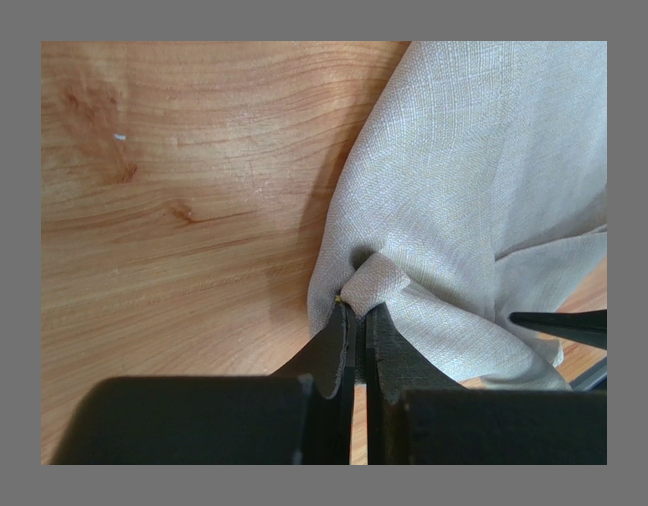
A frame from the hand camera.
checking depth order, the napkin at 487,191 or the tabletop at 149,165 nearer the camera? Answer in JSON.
{"answer": "tabletop"}
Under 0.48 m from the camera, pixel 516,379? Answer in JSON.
{"answer": true}
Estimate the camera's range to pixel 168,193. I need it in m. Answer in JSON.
{"answer_m": 0.118}
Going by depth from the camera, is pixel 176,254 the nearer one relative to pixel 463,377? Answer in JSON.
{"answer": true}
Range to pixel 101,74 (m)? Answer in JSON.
{"answer_m": 0.100}
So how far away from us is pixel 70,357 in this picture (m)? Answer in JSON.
{"answer_m": 0.124}
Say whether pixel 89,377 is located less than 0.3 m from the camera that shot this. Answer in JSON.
{"answer": true}
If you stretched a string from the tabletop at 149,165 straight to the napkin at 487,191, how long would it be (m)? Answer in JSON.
{"answer_m": 0.148}
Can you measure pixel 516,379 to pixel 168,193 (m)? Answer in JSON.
{"answer_m": 0.199}
